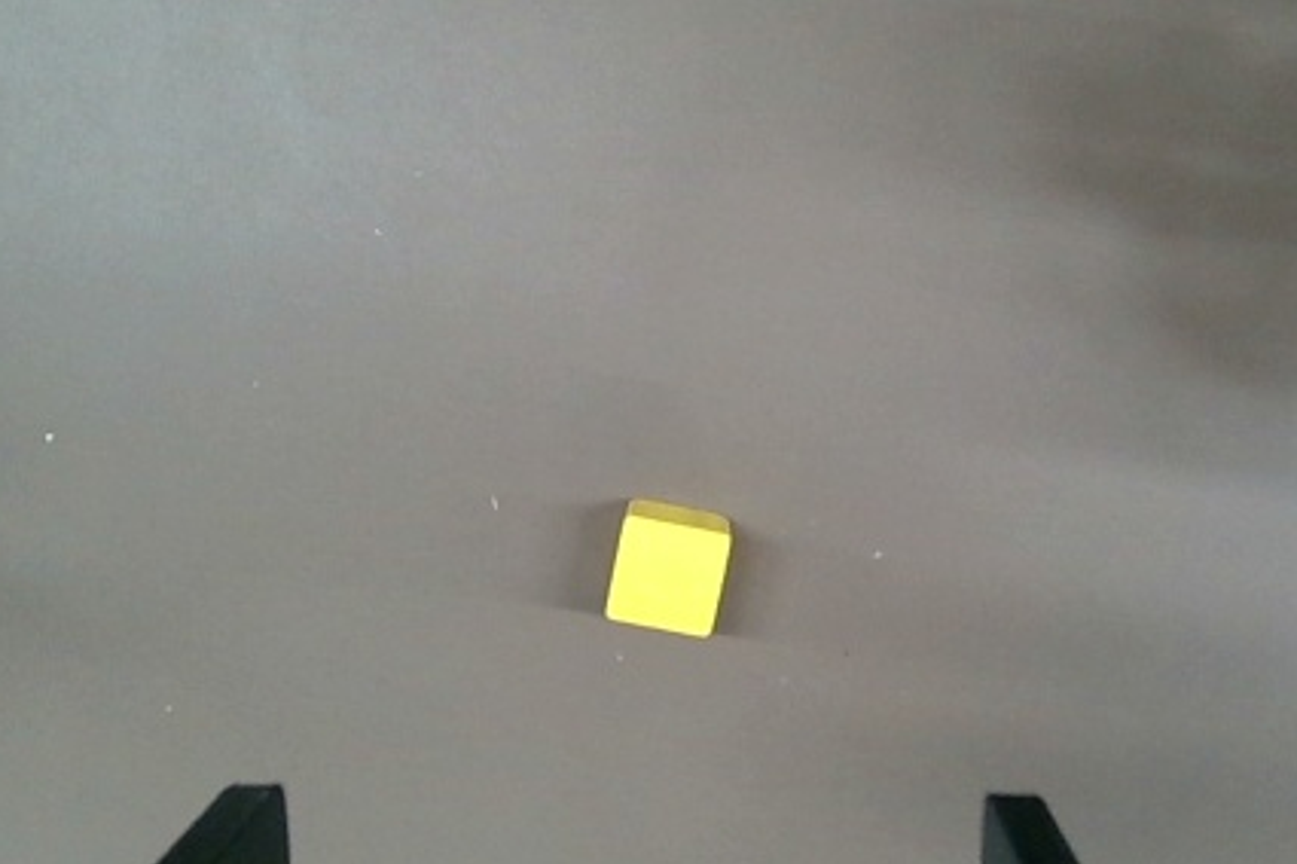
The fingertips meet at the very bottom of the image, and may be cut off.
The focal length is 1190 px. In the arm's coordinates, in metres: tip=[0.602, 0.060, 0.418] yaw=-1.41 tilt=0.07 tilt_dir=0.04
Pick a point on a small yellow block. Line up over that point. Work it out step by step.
Small yellow block: pixel (672, 554)
Going straight down, the gripper lands at: (688, 473)
Gap right in the picture ≈ -0.007 m
Gap up in the picture ≈ -0.031 m
Picture right, in the arm's axes = (cos(yaw), sin(yaw)) = (cos(-1.41), sin(-1.41)) = (0.160, -0.987)
Picture up, in the arm's axes = (-sin(yaw), cos(yaw)) = (0.987, 0.160)
Move = gap right * picture right + gap up * picture up = -0.007 * (0.160, -0.987) + (-0.031) * (0.987, 0.160) = (-0.032, 0.002) m
Target = tip + move = (0.602, 0.060) + (-0.032, 0.002) = (0.570, 0.062) m
Length of the move = sqrt((-0.032)^2 + 0.002^2) = 0.032 m
Already lined up (within 0.02 m)? 0.032 >= 0.02, so no
